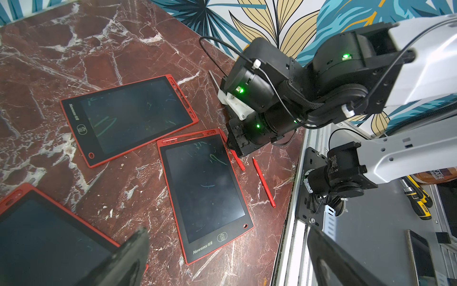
Operator: The tablet @ (118,118) sideways from the fingers: how far (m)? Reply in plain English.
Robot: Roughly 0.22 m to the left for the tablet @ (118,118).
Operator: how far sideways is the red stylus @ (256,165) from the tool tip
Report lengths in m. Reply in plain English.
Robot: 0.07 m to the right, more or less.
Operator: At what distance from the camera does the red stylus @ (256,165) appear (m)? Reply in plain English.
Robot: Looks like 0.39 m.
Operator: What's the distance from my viewpoint to the tablet @ (118,118) (m)? Reply in plain English.
Robot: Somewhere near 0.33 m.
